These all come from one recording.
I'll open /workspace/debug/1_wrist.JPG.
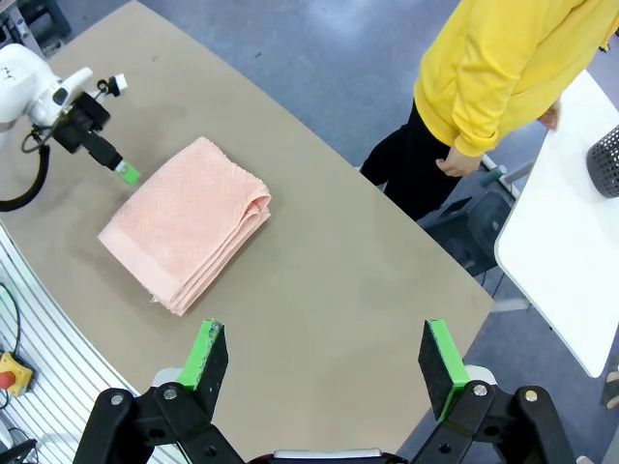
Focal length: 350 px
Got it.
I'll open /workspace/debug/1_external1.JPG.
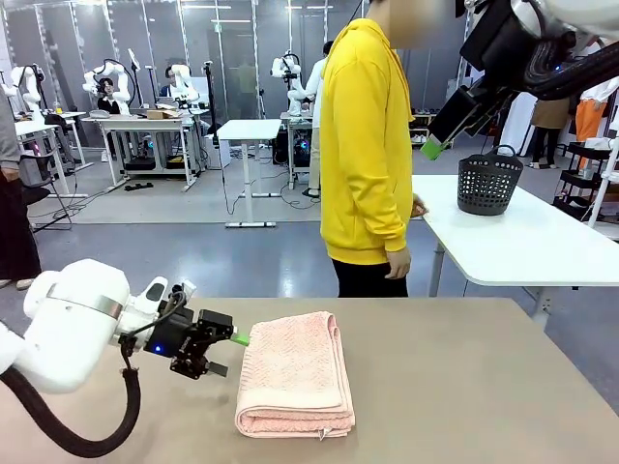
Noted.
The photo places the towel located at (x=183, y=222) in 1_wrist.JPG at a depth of 55 cm.
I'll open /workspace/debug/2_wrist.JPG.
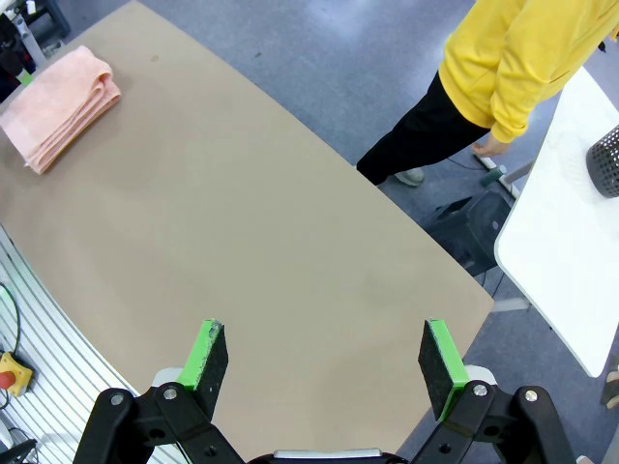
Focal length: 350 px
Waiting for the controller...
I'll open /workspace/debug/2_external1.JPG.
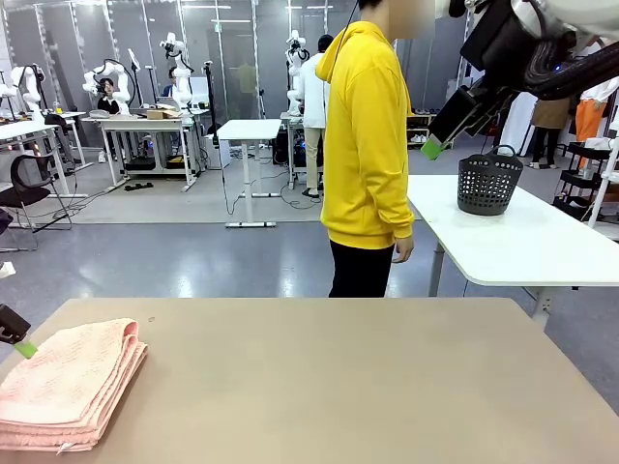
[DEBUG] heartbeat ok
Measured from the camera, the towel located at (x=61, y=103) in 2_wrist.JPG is 56 cm away.
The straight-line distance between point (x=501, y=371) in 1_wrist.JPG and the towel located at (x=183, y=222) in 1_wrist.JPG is 180 cm.
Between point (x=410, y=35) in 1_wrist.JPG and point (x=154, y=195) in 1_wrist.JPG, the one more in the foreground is point (x=154, y=195) in 1_wrist.JPG.
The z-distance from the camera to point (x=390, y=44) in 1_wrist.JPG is 196 cm.
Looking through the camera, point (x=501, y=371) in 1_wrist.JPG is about 162 cm away.
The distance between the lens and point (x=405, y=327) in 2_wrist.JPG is 65 cm.
